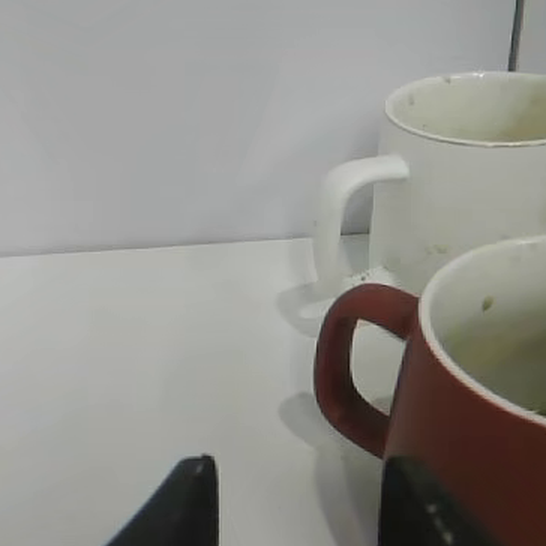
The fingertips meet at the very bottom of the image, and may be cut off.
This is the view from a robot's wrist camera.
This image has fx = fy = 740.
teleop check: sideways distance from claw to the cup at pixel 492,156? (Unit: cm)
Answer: right 6.4cm
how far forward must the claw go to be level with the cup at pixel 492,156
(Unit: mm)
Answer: 140mm
